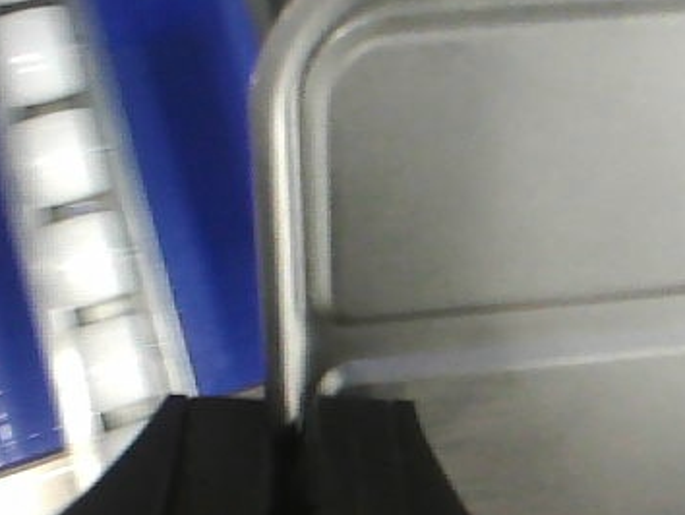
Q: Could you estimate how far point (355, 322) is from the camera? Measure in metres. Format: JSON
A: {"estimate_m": 0.136}
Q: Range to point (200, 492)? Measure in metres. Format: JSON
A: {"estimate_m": 0.096}
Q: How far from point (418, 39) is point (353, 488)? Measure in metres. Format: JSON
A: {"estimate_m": 0.060}
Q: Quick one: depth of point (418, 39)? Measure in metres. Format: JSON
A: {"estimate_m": 0.127}
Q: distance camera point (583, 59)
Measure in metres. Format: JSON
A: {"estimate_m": 0.133}
